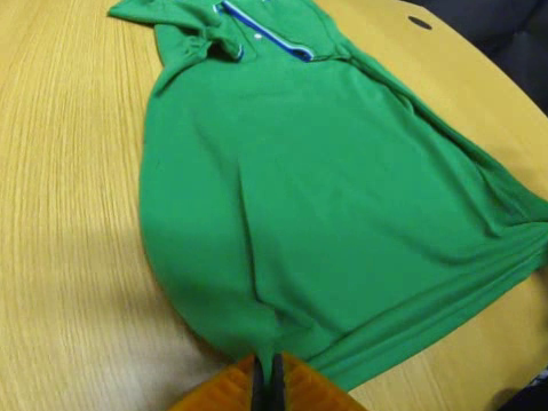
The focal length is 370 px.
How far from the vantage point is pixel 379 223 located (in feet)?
0.786

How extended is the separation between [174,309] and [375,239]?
0.135 meters

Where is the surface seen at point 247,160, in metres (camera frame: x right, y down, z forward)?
(-0.018, -0.034, 0.244)

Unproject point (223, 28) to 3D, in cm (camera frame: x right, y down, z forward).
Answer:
(-4.6, -18.4, 29.6)

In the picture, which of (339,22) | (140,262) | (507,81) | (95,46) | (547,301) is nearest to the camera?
(140,262)

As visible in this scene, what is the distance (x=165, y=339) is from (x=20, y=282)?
3.45 inches

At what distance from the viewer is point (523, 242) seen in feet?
0.867

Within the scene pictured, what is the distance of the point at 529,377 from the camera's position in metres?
0.200

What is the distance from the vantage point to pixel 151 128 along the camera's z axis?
0.241 m

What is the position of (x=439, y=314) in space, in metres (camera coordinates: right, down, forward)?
(0.106, 0.078, 0.207)

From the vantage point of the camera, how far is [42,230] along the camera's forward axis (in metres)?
0.179

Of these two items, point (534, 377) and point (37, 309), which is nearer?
point (37, 309)

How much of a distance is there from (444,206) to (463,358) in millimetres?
134

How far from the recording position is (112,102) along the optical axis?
0.825 ft

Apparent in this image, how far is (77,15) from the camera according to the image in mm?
324

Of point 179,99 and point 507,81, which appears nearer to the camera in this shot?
point 179,99

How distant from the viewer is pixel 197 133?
0.816ft

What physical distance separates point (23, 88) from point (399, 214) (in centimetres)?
32.0

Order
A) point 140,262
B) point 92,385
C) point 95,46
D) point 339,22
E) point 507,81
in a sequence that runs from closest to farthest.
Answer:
point 92,385
point 140,262
point 95,46
point 339,22
point 507,81

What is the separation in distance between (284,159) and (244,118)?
0.051m

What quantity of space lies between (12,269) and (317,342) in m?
0.173

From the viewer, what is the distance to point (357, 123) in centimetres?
30.3

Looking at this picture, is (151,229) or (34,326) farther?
(151,229)
